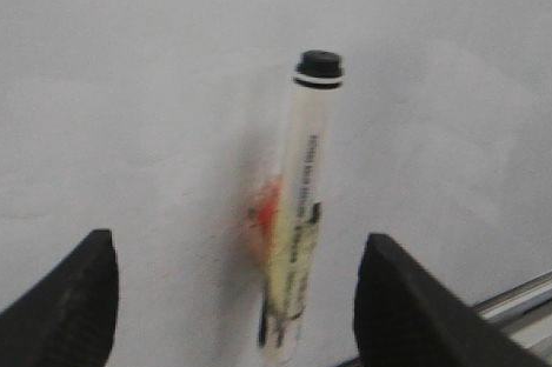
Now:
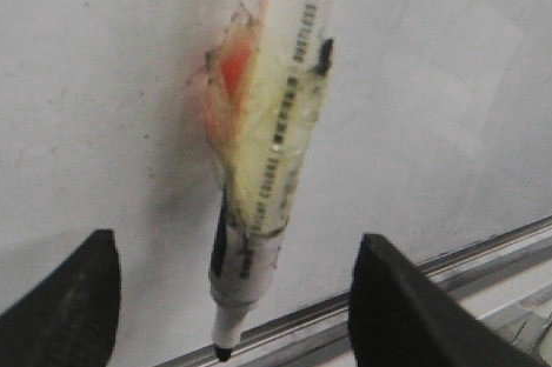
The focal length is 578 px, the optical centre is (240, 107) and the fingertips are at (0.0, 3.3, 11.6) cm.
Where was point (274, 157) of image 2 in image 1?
[292, 270]
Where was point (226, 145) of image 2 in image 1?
[263, 264]
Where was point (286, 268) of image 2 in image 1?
[308, 341]
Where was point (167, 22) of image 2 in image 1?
[227, 195]
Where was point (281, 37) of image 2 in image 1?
[290, 204]
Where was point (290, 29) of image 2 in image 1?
[294, 201]
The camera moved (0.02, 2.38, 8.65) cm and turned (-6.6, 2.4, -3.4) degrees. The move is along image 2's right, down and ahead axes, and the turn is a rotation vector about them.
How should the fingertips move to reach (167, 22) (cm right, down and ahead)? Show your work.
Match in image 1: (227, 195)
Lens distortion: small
Without the rotation = (227, 195) rotated by (6.6, -2.4, 3.4) degrees = (200, 126)
Shift in y = 126 - 22 = 104 px
Pixels from centre = 126 - 107 = 19 px
Depth = (focal length · move down - pixels from centre · move ahead) / shift = (578 · 2.38 - 19 · 8.65) / 104 = (1375.64 - 164.35) / 104 = 1211.29 / 104 = 11.6 cm
Right of the camera = (x - centre x) · depth / focal length = (167 - 240) · 11.6 / 578 = -1.5 cm
Down from the camera = (y - centre y) · depth / focal length = (22 - 107) · 11.6 / 578 = -1.7 cm
From the fingertips = (right, down, depth) - fingertips = (-1.5, -1.7, 11.6) - (0.0, 3.3, 11.6) = (-1.5, -5.0, 0.0) cm
Is that point where the fingertips would close? no
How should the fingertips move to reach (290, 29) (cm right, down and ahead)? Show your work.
Match in image 1: (294, 201)
Lens distortion: small
Without the rotation = (294, 201) rotated by (6.6, -2.4, 3.4) degrees = (266, 136)
Shift in y = 136 - 29 = 107 px
Pixels from centre = 136 - 107 = 29 px
Depth = (focal length · move down - pixels from centre · move ahead) / shift = (578 · 2.38 - 29 · 8.65) / 107 = (1375.64 - 250.85) / 107 = 1124.79 / 107 = 10.5 cm
Right of the camera = (x - centre x) · depth / focal length = (290 - 240) · 10.5 / 578 = 0.9 cm
Down from the camera = (y - centre y) · depth / focal length = (29 - 107) · 10.5 / 578 = -1.4 cm
From the fingertips = (right, down, depth) - fingertips = (0.9, -1.4, 10.5) - (0.0, 3.3, 11.6) = (0.9, -4.7, -1.1) cm
Is that point where the fingertips would close? no
